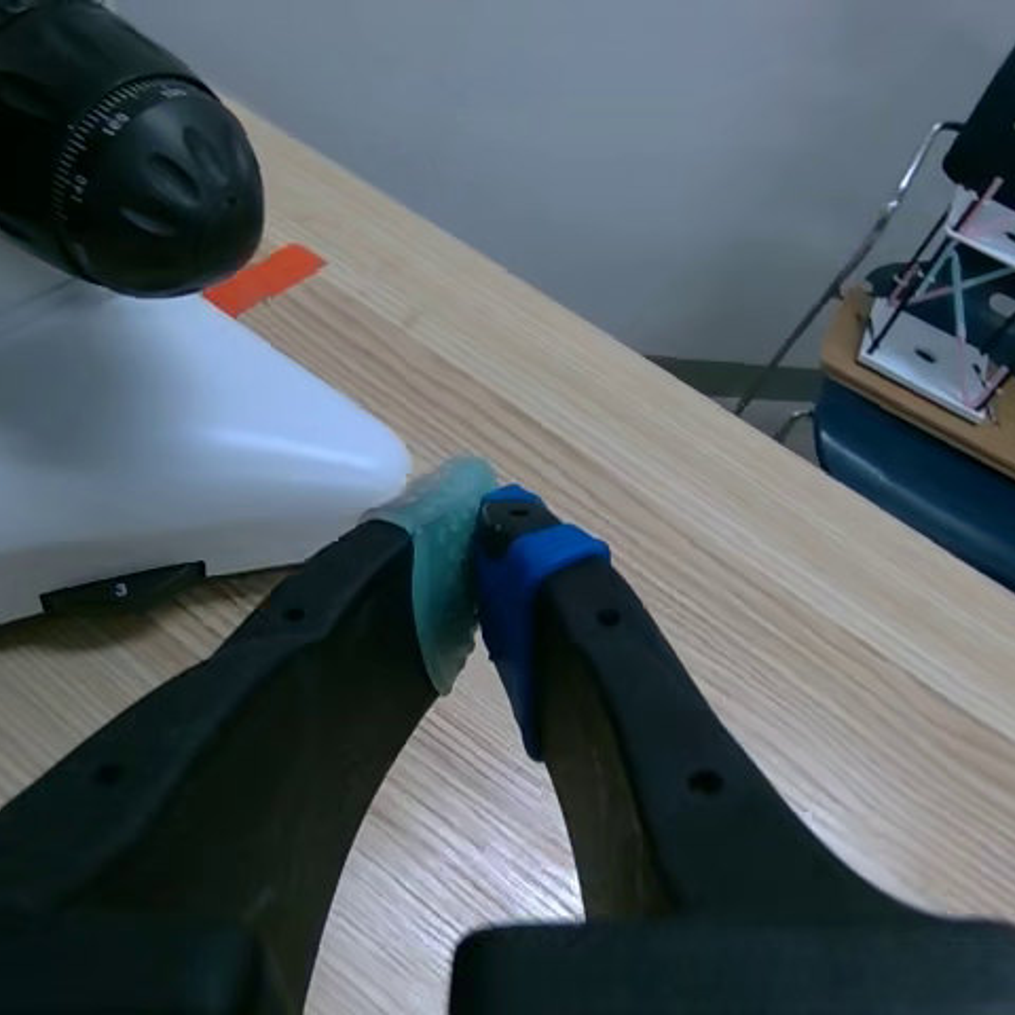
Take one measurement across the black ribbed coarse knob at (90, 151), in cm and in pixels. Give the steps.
True size ~ 5.2 cm
Edge pixels: (22, 247), (164, 49)
Size in pixels = sqrt((164 - 22)**2 + (247 - 49)**2) = 244 px
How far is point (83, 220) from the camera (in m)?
0.17
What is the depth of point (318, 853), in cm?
8.9
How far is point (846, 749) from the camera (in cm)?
29.3
